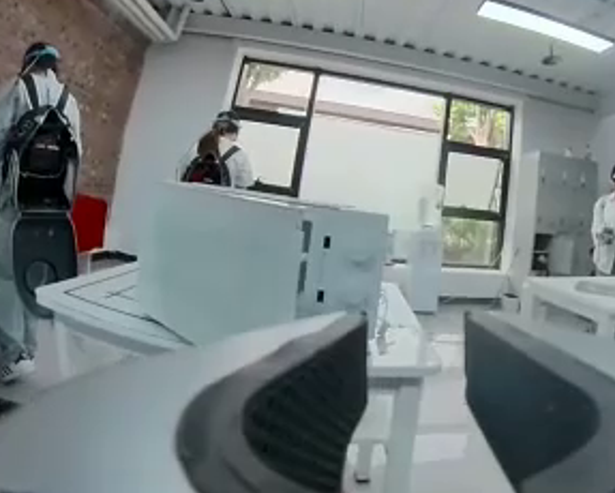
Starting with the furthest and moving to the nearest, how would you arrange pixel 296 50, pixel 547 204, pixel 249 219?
pixel 296 50
pixel 547 204
pixel 249 219

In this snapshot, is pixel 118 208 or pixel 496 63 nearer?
pixel 496 63

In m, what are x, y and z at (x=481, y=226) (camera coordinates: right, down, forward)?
(2.063, -0.173, 3.549)

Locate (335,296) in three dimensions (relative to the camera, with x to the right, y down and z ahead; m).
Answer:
(0.047, 0.090, 0.595)

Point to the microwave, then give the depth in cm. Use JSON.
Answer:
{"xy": [258, 254], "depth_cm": 46.7}

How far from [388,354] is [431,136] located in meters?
3.44

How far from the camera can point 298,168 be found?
356.2 centimetres

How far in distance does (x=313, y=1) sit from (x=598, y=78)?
3452 millimetres

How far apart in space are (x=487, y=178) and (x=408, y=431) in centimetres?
365.4

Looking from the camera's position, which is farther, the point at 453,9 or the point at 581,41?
the point at 453,9

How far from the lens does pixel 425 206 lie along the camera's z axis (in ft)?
9.38

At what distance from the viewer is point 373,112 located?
3446mm

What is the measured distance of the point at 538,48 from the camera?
7.325 ft

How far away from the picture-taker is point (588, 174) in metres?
2.65

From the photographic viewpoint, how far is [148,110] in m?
3.41

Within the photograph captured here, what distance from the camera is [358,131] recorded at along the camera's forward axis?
3.49 m

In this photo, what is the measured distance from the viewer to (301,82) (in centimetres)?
345.0

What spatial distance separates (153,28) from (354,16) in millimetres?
2102
